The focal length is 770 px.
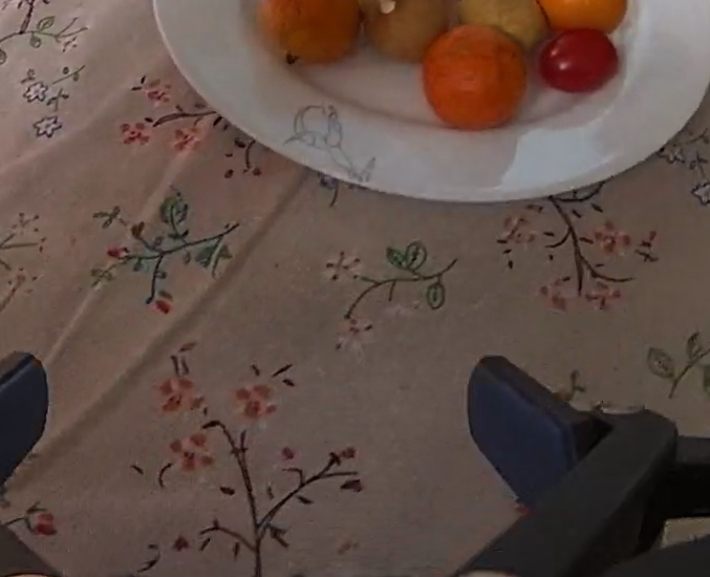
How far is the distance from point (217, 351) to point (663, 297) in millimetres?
126

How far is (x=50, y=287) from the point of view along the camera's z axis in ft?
0.671

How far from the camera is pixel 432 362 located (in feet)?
0.658

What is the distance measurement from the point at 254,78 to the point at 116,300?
8.1 cm

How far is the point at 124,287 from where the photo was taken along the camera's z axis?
0.206 meters

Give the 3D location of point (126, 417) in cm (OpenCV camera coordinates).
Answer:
(-5.6, 3.3, 18.8)

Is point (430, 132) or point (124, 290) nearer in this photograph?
point (124, 290)

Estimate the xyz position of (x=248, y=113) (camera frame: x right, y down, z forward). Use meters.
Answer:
(-0.031, -0.051, 0.222)

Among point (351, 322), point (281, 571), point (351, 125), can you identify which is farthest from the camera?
point (351, 125)

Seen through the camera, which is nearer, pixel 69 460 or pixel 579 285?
pixel 69 460

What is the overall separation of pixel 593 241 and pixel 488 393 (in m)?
0.114

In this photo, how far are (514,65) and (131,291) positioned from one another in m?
0.125

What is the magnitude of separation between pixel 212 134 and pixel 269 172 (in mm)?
23

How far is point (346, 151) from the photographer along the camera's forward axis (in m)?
0.218

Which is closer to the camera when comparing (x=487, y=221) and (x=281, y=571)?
(x=281, y=571)

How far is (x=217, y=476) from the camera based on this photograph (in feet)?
0.597

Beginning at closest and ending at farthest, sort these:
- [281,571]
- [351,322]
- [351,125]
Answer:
[281,571]
[351,322]
[351,125]

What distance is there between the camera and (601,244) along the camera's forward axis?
0.728ft

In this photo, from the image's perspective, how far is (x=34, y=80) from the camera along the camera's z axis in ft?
0.809

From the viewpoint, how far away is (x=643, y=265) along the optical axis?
0.219 metres

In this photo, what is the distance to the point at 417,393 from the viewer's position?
196mm

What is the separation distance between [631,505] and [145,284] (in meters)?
0.158

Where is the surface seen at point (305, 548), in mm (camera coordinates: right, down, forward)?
(-10, 60, 175)
